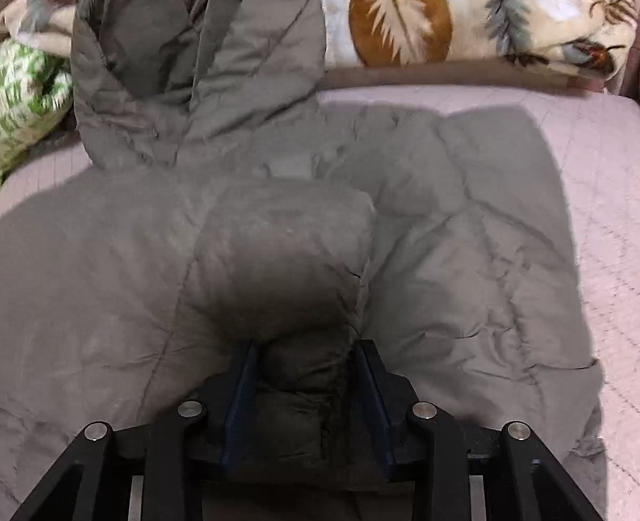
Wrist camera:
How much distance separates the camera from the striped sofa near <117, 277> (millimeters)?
No striped sofa in view.
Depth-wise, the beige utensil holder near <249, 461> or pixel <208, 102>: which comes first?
No beige utensil holder in view.
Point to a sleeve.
<284, 244>
